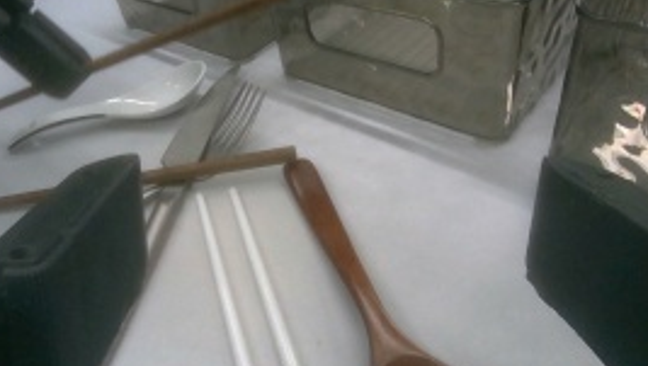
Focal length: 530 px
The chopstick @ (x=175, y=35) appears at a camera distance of 0.262 m.
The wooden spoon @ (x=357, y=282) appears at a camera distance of 0.208 m.
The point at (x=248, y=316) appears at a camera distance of 0.212 m.
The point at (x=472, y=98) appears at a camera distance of 0.255 m.
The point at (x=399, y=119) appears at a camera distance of 0.293 m.
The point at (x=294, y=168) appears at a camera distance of 0.262 m.
